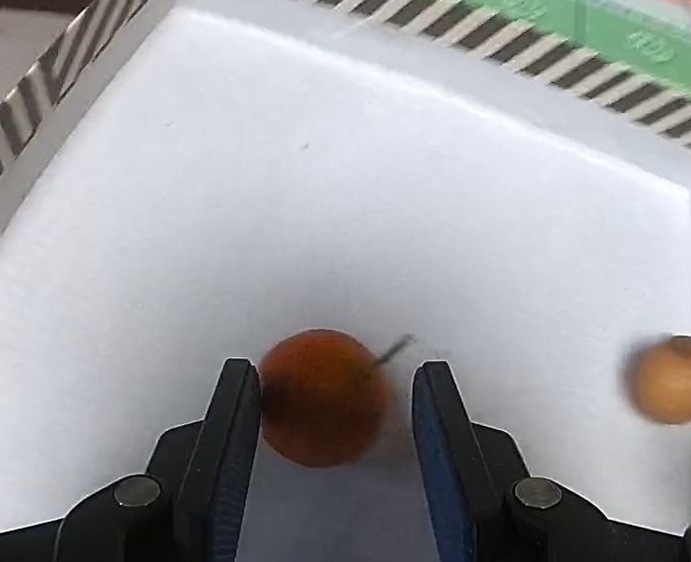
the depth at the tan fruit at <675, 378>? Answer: 15.0 centimetres
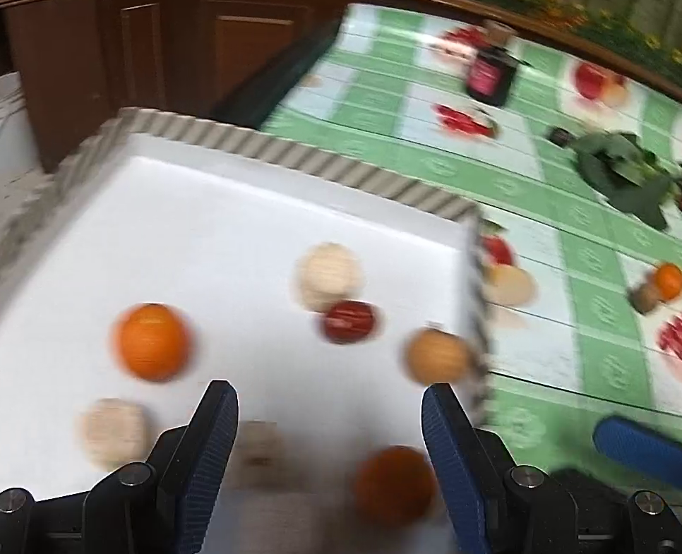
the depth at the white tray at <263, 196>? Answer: 25.3 centimetres
